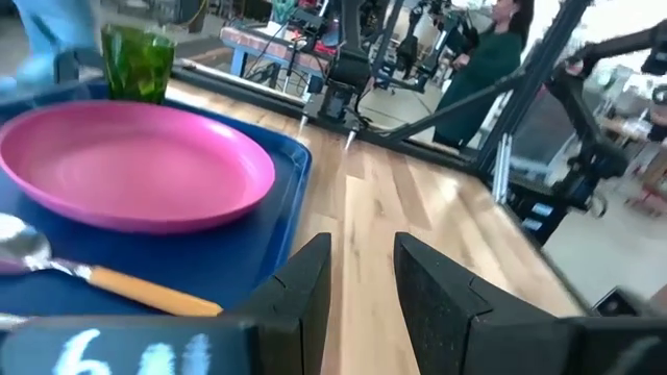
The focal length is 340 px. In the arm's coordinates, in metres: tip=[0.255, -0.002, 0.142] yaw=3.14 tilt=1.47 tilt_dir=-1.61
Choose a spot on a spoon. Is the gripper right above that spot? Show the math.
Spoon: pixel (26, 258)
Going straight down, the gripper lands: below the picture
Offset right in the picture ~ -0.189 m
Offset up in the picture ~ 0.099 m
Picture right, in the arm's axes = (cos(yaw), sin(yaw)) = (cos(3.14), sin(3.14)) = (-1.000, 0.002)
Picture up, in the arm's axes = (-sin(yaw), cos(yaw)) = (-0.002, -1.000)
Move = offset right * picture right + offset up * picture up = -0.189 * (-1.000, 0.002) + 0.099 * (-0.002, -1.000) = (0.189, -0.099) m
Target = tip + move = (0.255, -0.002) + (0.189, -0.099) = (0.444, -0.101) m
Length of the move = sqrt(0.189**2 + (-0.099)**2) = 0.213 m
Lined up (within 0.02 m)? 0.213 >= 0.02, so no
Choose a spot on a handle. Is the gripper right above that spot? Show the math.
Handle: pixel (179, 303)
Going straight down, the gripper lands: below the picture
Offset right in the picture ~ -0.080 m
Offset up in the picture ~ 0.092 m
Picture right, in the arm's axes = (cos(yaw), sin(yaw)) = (cos(3.14), sin(3.14)) = (-1.000, 0.002)
Picture up, in the arm's axes = (-sin(yaw), cos(yaw)) = (-0.002, -1.000)
Move = offset right * picture right + offset up * picture up = -0.080 * (-1.000, 0.002) + 0.092 * (-0.002, -1.000) = (0.080, -0.092) m
Target = tip + move = (0.255, -0.002) + (0.080, -0.092) = (0.335, -0.094) m
Length of the move = sqrt(0.080**2 + (-0.092)**2) = 0.122 m
Lined up (within 0.02 m)? 0.122 >= 0.02, so no
